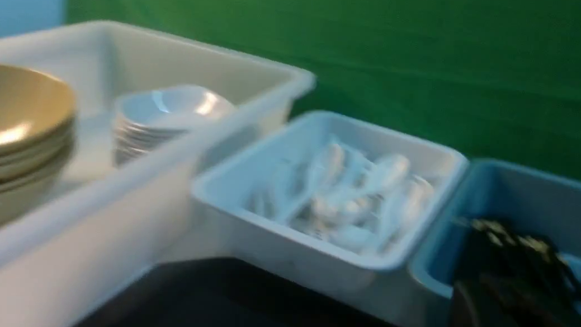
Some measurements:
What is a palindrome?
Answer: A palindrome is a word or phrase that reads the same forwards and backwards, such as "level".
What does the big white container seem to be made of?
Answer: It seems to be made of plastic.
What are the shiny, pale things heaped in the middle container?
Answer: They look like a pile of white spoons.
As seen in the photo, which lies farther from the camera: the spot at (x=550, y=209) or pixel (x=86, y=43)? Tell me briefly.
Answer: pixel (x=86, y=43)
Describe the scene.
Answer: A blurry close view shows a row of plastic bins in front of a green backdrop. The large white bin on the left holds stacked bowls or dishes, the smaller pale one in the middle holds white spoons, and the blue one on the right has dark items in it. A dark shape also fills part of the bottom edge.
